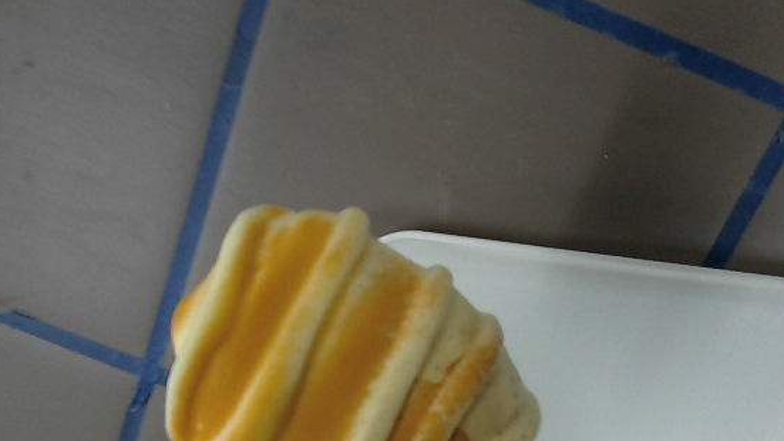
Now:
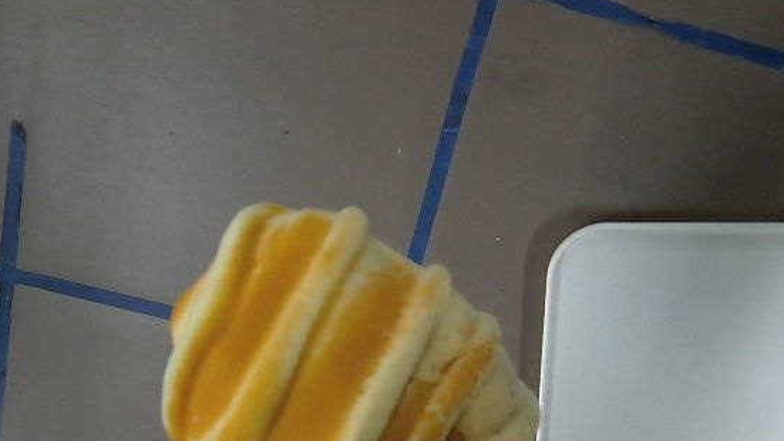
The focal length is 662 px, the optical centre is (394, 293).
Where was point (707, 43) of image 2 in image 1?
[567, 11]
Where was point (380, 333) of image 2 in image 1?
moved
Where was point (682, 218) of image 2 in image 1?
[521, 237]
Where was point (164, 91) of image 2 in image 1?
out of view
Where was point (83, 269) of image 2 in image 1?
out of view
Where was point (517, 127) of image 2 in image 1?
[316, 93]
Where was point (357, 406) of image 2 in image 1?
moved
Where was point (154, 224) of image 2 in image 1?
out of view
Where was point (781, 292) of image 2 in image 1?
[643, 347]
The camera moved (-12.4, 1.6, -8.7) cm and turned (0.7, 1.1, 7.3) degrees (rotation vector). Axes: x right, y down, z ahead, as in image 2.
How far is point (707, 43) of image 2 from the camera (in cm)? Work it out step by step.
In image 1: (567, 11)
Lens distortion: small
Without the rotation = (567, 11) rotated by (-0.7, -1.1, -7.3) degrees = (516, 3)
Parallax in x = 516 − 707 = -191 px
Pixels from centre = 516 − 394 = 122 px
Depth = (focal length × move right − pixels from centre × move ahead) ÷ parallax = (662 × (-12.4) − 122 × (-8.7)) ÷ (-191) = (-8208.8 − (-1061.4)) ÷ (-191) = -7147.4 ÷ (-191) = 37.4 cm
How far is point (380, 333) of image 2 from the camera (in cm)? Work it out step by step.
In image 1: it moved, so can't triangulate
Depth ≈ 14.7 cm
